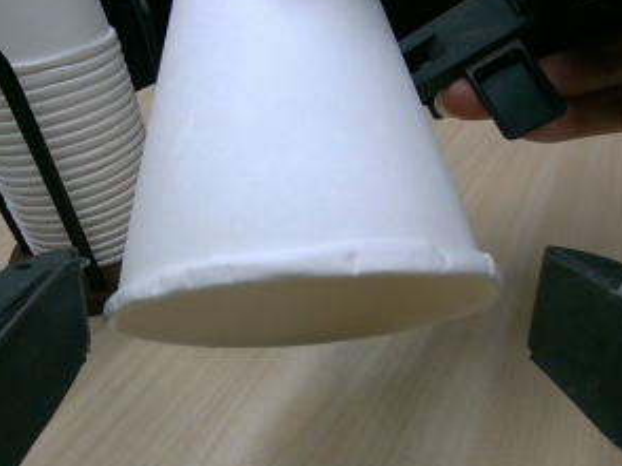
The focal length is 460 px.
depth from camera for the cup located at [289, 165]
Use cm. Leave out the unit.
7.3
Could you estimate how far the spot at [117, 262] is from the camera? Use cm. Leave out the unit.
21.8
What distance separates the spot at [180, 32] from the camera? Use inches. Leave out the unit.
3.7
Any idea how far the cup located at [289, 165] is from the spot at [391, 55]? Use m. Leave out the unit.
0.040
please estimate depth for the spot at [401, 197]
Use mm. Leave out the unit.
75
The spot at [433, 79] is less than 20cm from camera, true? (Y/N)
Y
